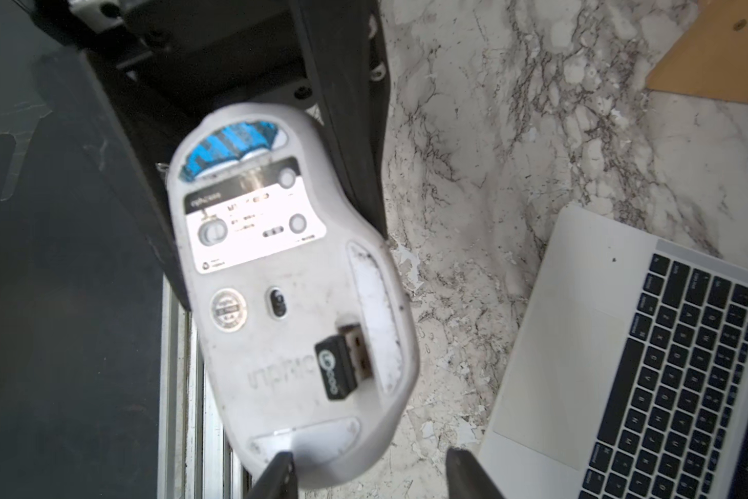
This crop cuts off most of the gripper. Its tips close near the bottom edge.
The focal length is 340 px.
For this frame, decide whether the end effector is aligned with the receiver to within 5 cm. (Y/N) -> Y
